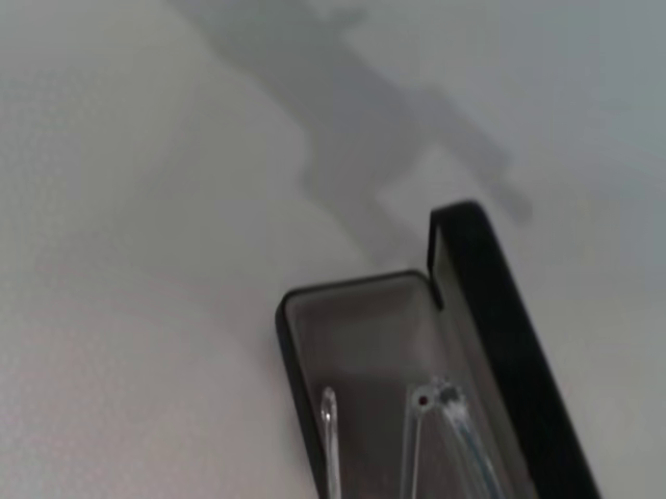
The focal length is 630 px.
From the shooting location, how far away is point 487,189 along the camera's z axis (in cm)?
29.7

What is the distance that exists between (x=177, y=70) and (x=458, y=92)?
13.6 centimetres

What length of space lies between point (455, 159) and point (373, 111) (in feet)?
0.147

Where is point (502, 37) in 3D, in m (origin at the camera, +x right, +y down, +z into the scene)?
(0.085, -0.112, 0.333)

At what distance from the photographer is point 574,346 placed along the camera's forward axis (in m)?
0.276

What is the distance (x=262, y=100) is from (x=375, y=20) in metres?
0.075

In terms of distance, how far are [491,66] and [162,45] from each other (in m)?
0.163

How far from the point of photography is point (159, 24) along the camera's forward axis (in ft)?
0.939

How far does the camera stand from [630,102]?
34.0cm

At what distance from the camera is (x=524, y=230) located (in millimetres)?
294

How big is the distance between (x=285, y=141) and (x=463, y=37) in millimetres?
116

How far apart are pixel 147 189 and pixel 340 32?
122 mm

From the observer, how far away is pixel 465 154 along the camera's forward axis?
30.1cm

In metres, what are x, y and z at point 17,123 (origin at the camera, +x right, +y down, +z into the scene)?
(-0.131, -0.052, 0.259)

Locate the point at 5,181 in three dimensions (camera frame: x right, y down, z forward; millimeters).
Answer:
(-130, -27, 248)

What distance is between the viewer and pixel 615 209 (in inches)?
12.32

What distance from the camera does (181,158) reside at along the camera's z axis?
0.269 metres

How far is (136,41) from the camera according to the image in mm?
281
